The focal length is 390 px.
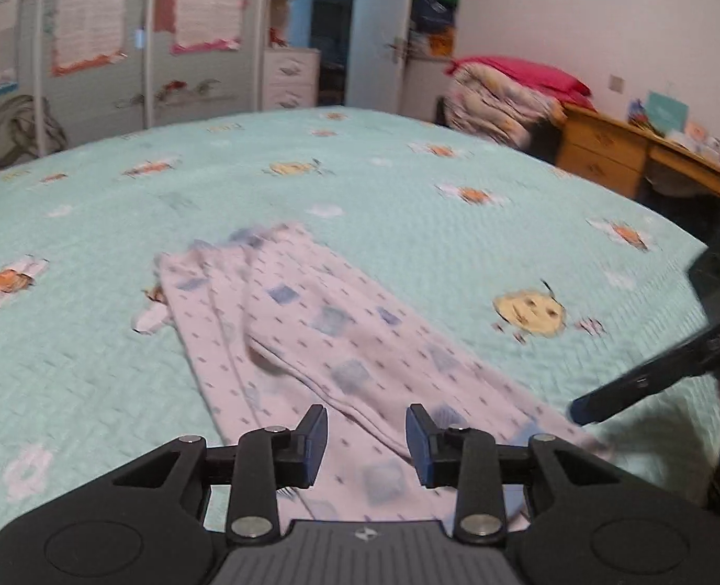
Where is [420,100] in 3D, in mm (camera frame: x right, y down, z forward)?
(464, -1495, 2740)

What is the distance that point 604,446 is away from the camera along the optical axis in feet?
0.792

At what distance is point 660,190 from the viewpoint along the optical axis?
49.94 inches

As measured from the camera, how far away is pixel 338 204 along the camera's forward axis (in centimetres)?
59.5

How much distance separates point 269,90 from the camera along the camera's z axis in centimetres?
223.3

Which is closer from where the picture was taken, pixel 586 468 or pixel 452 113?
pixel 586 468

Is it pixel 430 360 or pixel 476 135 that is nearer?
pixel 430 360

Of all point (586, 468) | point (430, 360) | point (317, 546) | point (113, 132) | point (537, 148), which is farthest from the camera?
point (113, 132)

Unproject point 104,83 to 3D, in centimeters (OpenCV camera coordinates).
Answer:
(-143.9, -120.9, 161.5)

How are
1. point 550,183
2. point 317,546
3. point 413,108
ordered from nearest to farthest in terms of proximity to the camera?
point 317,546
point 550,183
point 413,108

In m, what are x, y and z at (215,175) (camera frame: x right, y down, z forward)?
(-0.283, -0.234, 0.706)

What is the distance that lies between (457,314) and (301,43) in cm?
508.7

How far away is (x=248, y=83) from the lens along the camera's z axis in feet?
6.992

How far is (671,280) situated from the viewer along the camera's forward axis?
506 millimetres

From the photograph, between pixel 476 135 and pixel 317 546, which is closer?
pixel 317 546

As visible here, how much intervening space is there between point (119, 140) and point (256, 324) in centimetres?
118.3

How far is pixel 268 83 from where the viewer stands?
2.202 metres

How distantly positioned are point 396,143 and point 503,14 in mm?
1963

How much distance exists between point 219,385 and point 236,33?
242.1cm

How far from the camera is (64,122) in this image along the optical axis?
1.566 metres

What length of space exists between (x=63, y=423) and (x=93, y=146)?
1226 millimetres

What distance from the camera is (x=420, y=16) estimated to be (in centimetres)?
245.3

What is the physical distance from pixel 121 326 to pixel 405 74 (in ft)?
10.076
